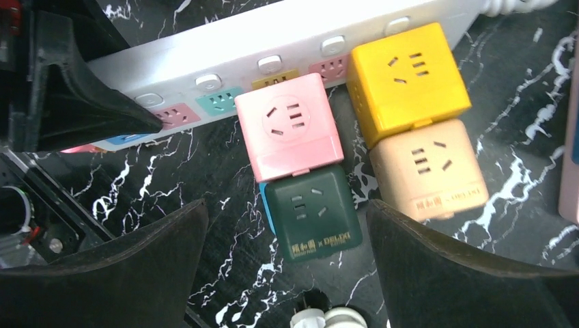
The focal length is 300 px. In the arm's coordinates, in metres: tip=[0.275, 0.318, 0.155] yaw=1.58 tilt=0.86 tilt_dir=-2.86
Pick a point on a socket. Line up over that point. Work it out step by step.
Socket: at (427, 170)
Spot straight below the gripper: (308, 192)
Gap right in the picture ~ 0.075 m
Gap up in the picture ~ 0.013 m
Picture right, in the arm's axes = (cos(yaw), sin(yaw)) = (cos(1.58), sin(1.58)) = (-0.009, 1.000)
Picture up, in the arm's axes = (-sin(yaw), cos(yaw)) = (-1.000, -0.009)
Move = gap right * picture right + gap up * picture up = 0.075 * (-0.009, 1.000) + 0.013 * (-1.000, -0.009) = (-0.014, 0.075) m
Target = tip + move = (0.275, 0.318) + (-0.014, 0.075) = (0.261, 0.393) m
Distance to move = sqrt((-0.014)**2 + 0.075**2) = 0.076 m
Lined up to begin with (within 0.02 m)? 0.076 >= 0.02, so no
